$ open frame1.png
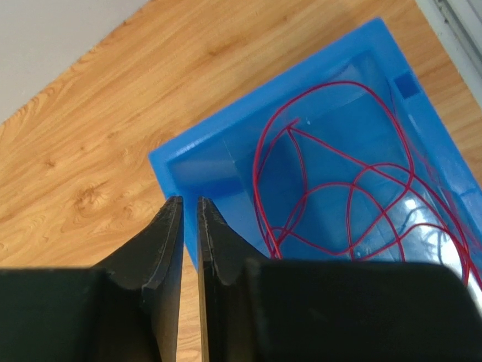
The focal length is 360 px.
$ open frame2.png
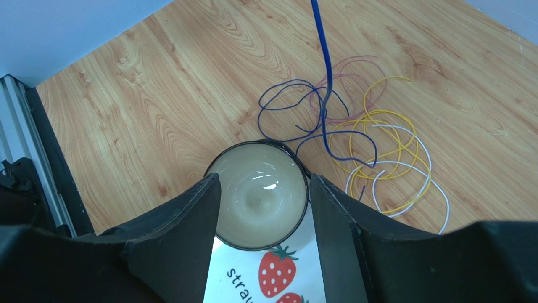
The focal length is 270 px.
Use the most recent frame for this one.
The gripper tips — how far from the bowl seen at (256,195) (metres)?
0.229
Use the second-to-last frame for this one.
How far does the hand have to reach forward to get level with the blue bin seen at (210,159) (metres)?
0.078
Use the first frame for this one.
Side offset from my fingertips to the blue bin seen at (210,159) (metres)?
right by 0.015
